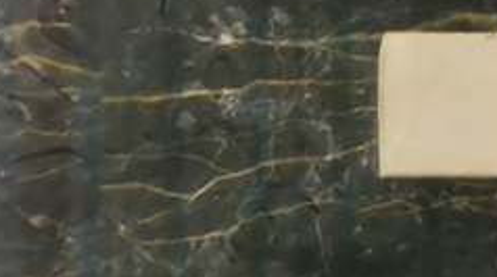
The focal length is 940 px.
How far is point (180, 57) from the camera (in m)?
0.45
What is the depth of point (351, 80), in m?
0.44
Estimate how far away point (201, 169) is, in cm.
44.0
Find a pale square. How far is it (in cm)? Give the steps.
Position in the image: (454, 76)
Opposite edges: (455, 34), (455, 175)
Span in the image = 175 - 34 = 141 px
Real span ≈ 5.8 cm
Distance = focal length · real span / span in the image = 940 · 5.8 / 141 = 38.7 cm
